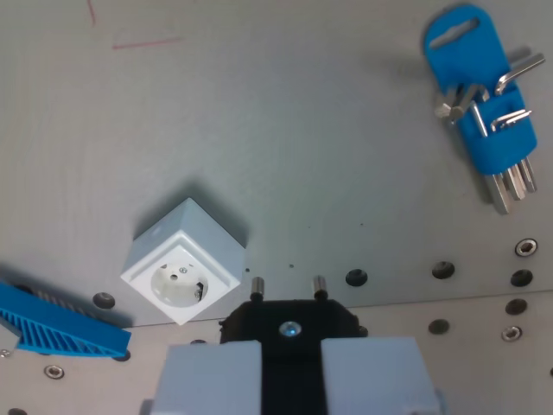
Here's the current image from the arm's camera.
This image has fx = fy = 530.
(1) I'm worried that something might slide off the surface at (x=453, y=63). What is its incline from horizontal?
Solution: ~6°.
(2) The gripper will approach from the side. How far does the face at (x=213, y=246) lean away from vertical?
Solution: ~1°.
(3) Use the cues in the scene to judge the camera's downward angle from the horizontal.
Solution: ~61°.
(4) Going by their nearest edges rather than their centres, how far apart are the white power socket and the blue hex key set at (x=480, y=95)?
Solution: ~16.9 cm.
